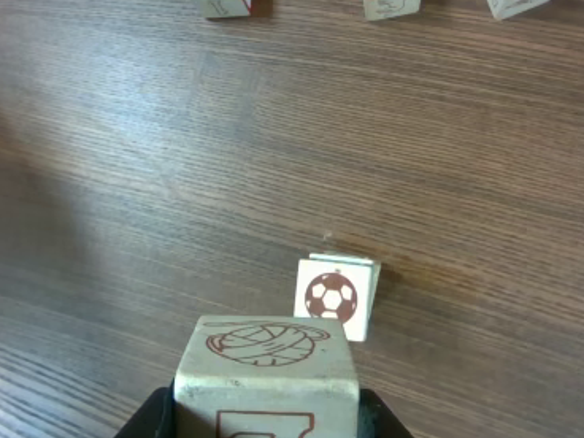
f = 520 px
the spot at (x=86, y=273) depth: 32.5 cm
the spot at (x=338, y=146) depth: 30.1 cm
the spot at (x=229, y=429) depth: 8.3 cm
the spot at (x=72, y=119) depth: 33.2 cm
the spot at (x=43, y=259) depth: 33.1 cm
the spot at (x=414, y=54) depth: 29.7 cm
